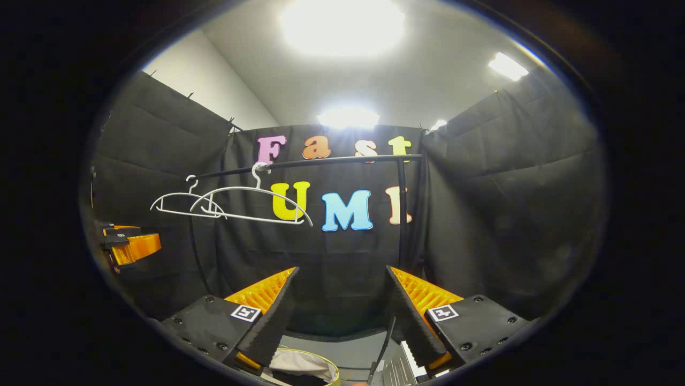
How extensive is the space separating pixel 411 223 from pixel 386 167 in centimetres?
49.8

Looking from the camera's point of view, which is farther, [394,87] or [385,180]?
[394,87]

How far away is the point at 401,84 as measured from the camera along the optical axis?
1942 millimetres

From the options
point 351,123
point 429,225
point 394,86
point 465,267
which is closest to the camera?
point 465,267

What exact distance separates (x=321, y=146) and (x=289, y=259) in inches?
39.84

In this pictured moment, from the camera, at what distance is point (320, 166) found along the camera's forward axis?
4.150 ft

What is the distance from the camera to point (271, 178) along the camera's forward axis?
4.090 ft

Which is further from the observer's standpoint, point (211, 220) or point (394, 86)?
point (394, 86)

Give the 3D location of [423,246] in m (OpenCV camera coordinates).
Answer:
(0.534, 0.374, 1.012)

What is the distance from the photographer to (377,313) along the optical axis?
1.014 m

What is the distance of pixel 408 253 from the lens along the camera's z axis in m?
1.080

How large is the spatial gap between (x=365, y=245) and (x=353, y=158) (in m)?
0.847

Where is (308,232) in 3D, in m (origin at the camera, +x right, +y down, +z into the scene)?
(-0.244, 0.282, 1.140)

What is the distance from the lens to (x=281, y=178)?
4.080 ft

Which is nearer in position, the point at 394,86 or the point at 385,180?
the point at 385,180

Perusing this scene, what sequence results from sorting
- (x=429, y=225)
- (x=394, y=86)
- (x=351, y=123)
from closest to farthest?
1. (x=429, y=225)
2. (x=351, y=123)
3. (x=394, y=86)

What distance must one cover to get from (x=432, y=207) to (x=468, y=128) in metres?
0.627

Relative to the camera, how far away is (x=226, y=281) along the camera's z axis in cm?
102.2

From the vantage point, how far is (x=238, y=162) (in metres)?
1.282

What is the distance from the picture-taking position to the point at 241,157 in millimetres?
1289

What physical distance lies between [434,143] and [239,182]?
158.1 centimetres

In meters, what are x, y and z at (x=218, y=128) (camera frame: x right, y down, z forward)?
(-1.161, -0.717, 1.135)

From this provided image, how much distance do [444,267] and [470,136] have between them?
85.4 centimetres
